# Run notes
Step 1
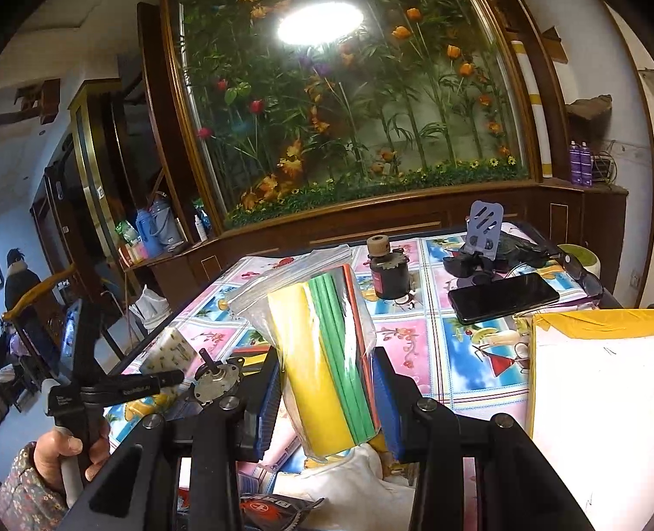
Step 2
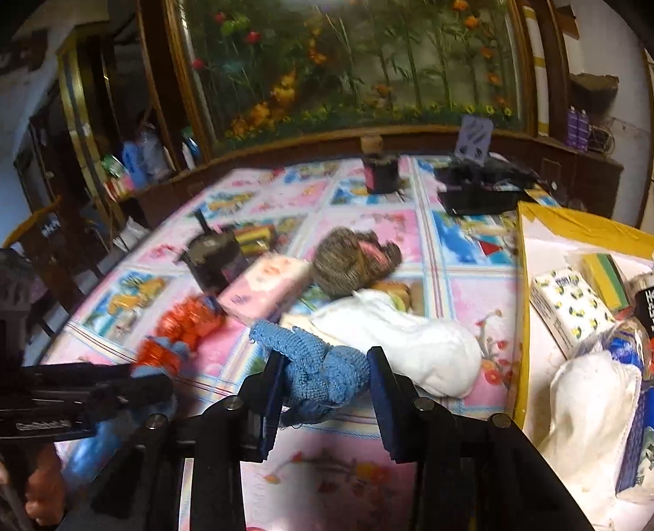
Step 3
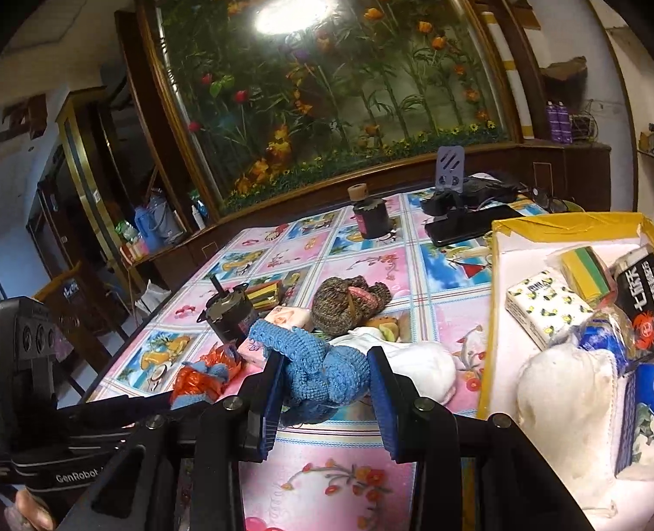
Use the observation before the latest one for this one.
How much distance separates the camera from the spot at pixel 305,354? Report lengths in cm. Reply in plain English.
10.8cm from the camera.
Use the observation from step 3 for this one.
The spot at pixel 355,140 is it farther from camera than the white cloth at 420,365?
yes
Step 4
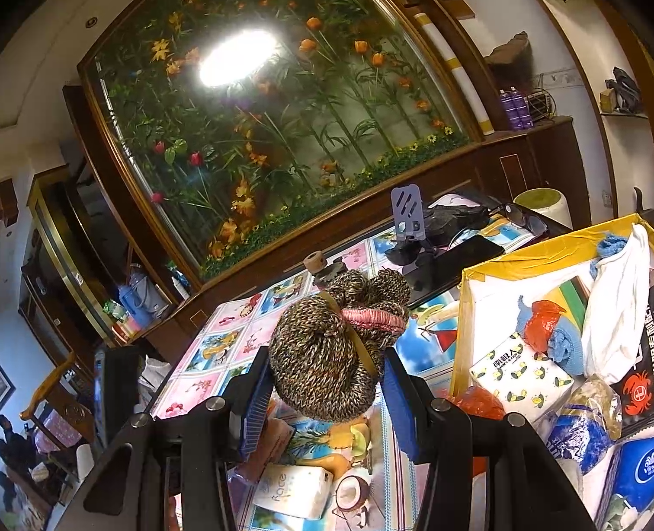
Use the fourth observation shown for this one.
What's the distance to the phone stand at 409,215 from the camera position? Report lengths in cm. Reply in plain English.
Depth: 37.0cm.
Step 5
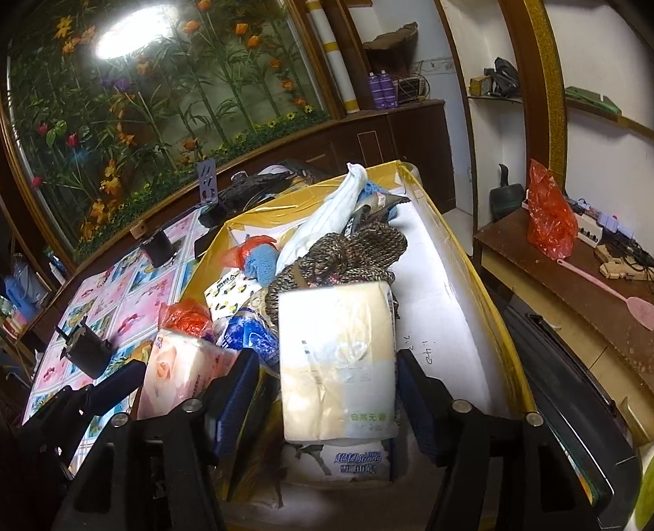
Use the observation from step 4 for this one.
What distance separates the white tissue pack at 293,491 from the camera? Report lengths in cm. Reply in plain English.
Maybe 15.4cm.
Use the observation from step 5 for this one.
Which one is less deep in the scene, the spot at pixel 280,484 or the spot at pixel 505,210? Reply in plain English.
The spot at pixel 280,484, by the look of it.
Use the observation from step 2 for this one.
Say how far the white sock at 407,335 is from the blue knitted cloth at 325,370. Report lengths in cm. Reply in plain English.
Close to 6.3cm.
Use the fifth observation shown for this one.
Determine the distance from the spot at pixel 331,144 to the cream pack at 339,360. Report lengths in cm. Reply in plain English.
I'd say 140.2cm.
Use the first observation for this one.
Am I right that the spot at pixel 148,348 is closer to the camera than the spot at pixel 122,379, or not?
no
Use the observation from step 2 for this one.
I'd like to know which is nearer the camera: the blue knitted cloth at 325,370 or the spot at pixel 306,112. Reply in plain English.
The blue knitted cloth at 325,370.
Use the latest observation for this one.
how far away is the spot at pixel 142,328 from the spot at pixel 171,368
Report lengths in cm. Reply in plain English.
22.5cm or so.
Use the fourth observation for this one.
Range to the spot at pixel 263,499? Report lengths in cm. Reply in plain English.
Roughly 15.7cm.
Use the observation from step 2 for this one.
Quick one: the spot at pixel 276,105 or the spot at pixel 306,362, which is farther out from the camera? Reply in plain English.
The spot at pixel 276,105, I'd say.
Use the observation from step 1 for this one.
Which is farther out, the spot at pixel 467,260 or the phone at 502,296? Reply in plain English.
That's the spot at pixel 467,260.
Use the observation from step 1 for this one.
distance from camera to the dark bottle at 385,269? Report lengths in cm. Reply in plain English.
Depth: 37.6cm.
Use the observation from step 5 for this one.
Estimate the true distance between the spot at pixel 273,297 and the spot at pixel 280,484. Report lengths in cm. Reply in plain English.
That's roughly 10.6cm.
